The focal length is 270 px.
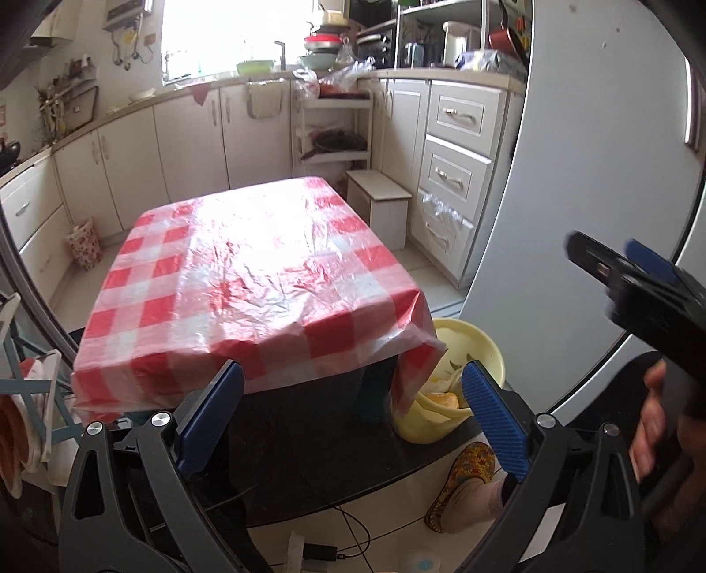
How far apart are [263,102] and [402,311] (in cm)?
124.1

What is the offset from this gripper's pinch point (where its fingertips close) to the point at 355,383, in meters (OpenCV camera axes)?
(0.011, 0.226, 0.573)

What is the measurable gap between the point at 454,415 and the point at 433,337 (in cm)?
18.3

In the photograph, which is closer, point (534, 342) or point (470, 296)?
point (534, 342)

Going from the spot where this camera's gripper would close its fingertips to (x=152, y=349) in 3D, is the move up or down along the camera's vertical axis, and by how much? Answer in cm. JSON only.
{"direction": "down", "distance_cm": 3.7}

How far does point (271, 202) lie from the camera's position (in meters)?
0.56

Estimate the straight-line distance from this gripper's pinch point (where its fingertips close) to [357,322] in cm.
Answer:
18.2

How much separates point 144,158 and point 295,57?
1.14m

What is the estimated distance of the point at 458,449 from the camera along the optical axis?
1.818ft

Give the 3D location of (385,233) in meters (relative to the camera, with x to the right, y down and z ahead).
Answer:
(0.144, -0.228, 1.125)

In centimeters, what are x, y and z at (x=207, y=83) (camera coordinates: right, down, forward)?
(-71.2, -100.8, 91.0)

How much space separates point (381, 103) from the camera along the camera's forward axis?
1.06 metres

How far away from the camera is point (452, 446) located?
562mm

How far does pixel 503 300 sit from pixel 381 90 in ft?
3.51

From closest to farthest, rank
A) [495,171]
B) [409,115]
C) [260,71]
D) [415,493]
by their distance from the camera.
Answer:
[415,493], [495,171], [409,115], [260,71]

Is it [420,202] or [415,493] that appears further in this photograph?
[420,202]

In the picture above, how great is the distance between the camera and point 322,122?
126.0cm

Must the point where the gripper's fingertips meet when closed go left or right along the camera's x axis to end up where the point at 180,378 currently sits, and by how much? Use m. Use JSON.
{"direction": "left", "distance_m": 0.192}

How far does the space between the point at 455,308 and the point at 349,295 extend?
70.9 centimetres

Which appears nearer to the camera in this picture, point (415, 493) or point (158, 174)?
point (415, 493)

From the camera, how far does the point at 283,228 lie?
470mm

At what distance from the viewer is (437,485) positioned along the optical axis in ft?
1.59

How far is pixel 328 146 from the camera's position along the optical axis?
1241mm

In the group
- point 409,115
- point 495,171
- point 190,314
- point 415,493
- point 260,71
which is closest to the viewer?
point 190,314

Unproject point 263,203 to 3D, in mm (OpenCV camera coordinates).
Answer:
(-194, -184, 555)

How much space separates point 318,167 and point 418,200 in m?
0.57

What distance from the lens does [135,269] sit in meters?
0.37
